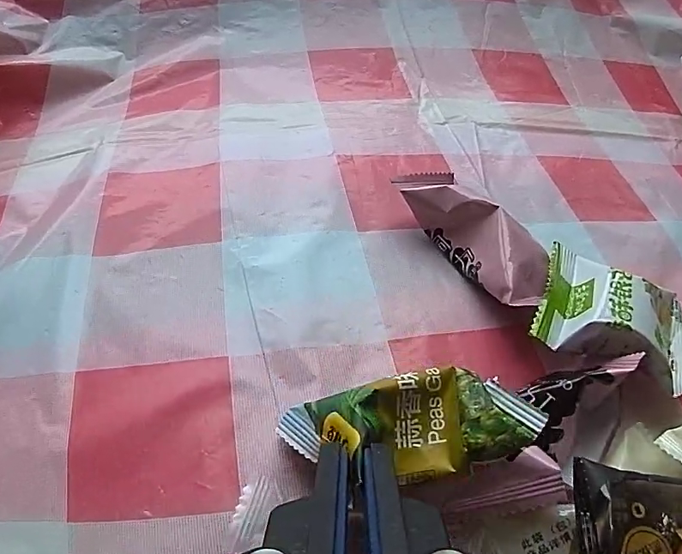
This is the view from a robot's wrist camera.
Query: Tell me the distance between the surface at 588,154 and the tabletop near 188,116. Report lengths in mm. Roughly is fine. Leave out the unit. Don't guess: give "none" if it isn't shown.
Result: 235
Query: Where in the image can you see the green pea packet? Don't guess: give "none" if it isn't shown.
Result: 428,429
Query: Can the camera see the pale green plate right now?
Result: No.
